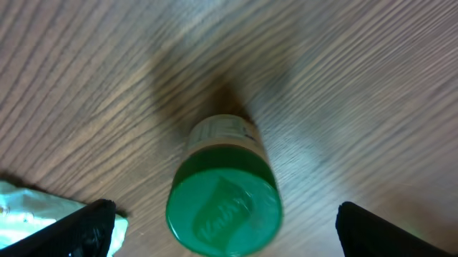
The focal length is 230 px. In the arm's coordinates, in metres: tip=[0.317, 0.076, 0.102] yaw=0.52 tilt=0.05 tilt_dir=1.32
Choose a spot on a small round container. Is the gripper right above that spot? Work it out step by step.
Small round container: at (223, 213)
Going straight down, the gripper lands at: (225, 179)
Gap right in the picture ≈ 0.000 m
Gap up in the picture ≈ -0.021 m
Picture right, in the arm's axes = (cos(yaw), sin(yaw)) = (cos(0.52), sin(0.52)) = (0.868, 0.497)
Picture up, in the arm's axes = (-sin(yaw), cos(yaw)) = (-0.497, 0.868)
Move = gap right × picture right + gap up × picture up = 0.000 × (0.868, 0.497) + (-0.021) × (-0.497, 0.868) = (0.010, -0.018) m
New position = tip + move = (0.317, 0.076) + (0.010, -0.018) = (0.327, 0.058) m
Distance to move = √(0.010² + (-0.018)²) = 0.021 m
Lined up (within 0.02 m)? 0.021 ≥ 0.02, so no
